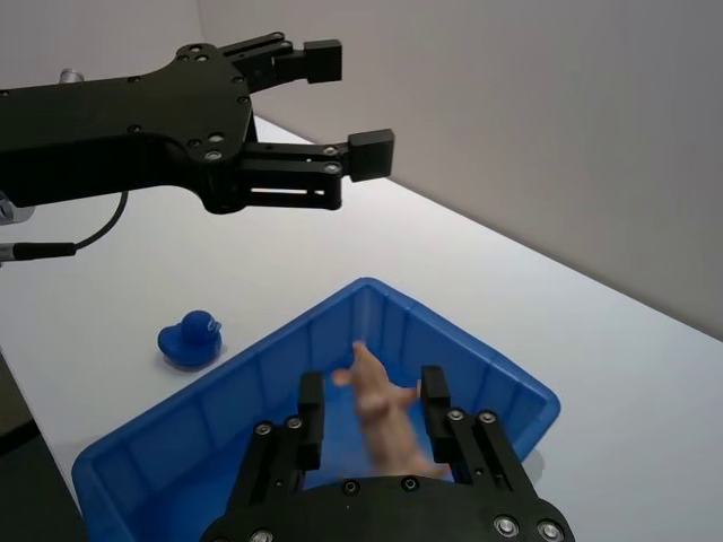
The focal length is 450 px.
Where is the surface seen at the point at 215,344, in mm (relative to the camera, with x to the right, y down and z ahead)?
(-124, 63, 383)

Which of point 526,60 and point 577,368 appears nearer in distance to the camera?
point 577,368

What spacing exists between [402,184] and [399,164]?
0.098 feet

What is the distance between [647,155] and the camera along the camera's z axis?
42.0cm

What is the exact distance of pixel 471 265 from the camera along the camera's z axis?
0.513 metres

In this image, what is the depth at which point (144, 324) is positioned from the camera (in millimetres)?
425

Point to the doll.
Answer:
[379, 420]

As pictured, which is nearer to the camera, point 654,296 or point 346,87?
point 654,296

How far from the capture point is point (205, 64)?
192mm

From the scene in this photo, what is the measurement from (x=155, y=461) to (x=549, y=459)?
0.913 feet

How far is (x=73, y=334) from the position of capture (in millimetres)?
412

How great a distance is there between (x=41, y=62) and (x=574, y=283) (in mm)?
857

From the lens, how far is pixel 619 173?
1.458ft

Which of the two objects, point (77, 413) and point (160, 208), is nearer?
point (77, 413)

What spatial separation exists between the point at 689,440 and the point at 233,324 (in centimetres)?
40.1

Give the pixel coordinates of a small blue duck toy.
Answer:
(189, 335)

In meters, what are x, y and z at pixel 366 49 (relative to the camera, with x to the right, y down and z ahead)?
(0.010, -0.304, 0.605)

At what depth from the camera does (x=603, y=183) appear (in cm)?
46.0

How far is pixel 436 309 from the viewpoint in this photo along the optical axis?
45.6cm
